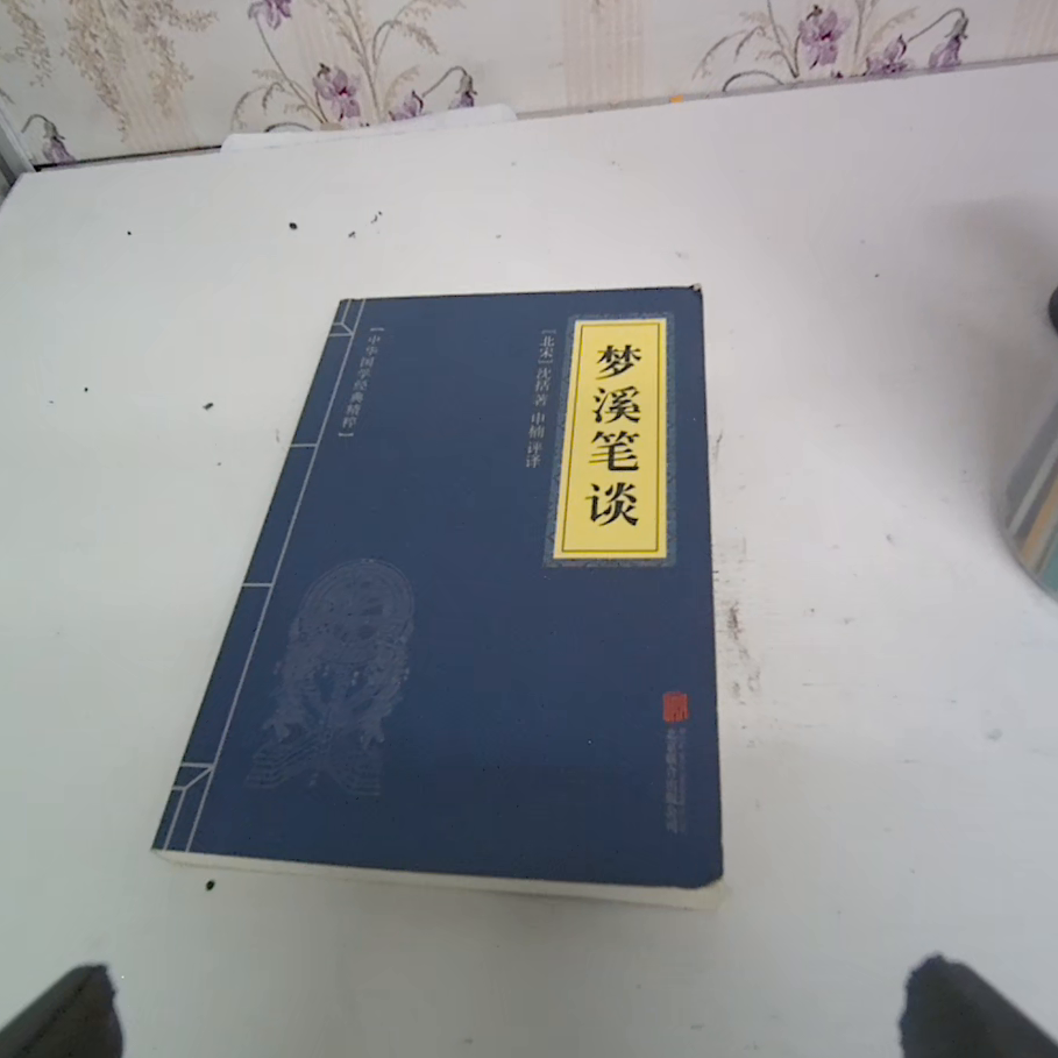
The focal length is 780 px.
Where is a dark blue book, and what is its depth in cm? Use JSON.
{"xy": [469, 624], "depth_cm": 20.5}
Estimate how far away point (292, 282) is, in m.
0.306
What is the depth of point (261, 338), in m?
0.289
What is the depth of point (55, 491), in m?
0.257
